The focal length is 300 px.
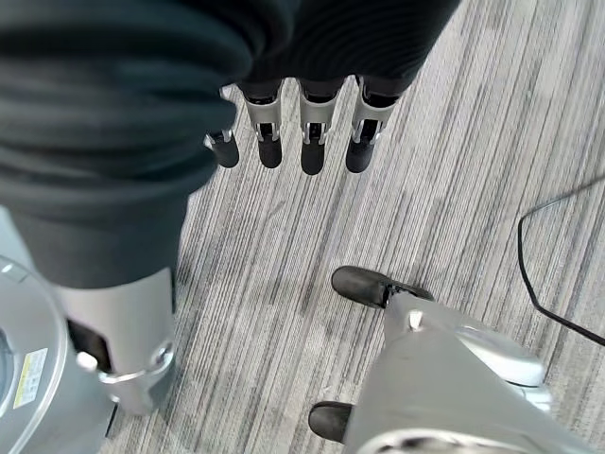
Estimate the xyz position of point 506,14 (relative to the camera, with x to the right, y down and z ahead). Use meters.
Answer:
(0.407, -0.422, 0.555)

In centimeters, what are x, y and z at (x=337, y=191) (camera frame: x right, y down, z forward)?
(9.4, -9.5, 57.7)

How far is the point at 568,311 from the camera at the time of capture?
0.531m

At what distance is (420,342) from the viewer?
22.1cm

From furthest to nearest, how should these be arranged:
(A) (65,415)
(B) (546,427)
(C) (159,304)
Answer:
(A) (65,415)
(B) (546,427)
(C) (159,304)

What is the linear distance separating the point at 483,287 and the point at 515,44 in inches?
17.81

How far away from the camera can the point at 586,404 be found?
20.61 inches

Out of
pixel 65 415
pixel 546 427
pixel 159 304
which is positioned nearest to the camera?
pixel 159 304

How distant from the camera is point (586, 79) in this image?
53.7 cm

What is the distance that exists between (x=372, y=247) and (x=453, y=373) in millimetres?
420

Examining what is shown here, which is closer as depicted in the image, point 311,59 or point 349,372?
point 311,59

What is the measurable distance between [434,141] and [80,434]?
33.94 inches

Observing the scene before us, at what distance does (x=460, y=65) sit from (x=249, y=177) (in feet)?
1.480

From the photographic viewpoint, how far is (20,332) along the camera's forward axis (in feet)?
1.320

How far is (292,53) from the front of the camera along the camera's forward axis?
73 mm

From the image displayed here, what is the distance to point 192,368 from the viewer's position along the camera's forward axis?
632 mm

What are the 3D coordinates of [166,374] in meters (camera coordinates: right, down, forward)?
(-0.032, 0.035, 0.078)

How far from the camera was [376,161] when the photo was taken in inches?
22.58

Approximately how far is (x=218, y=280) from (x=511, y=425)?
0.559m

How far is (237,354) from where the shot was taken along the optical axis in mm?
610

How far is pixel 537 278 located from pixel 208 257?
621mm

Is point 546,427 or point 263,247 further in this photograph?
point 263,247
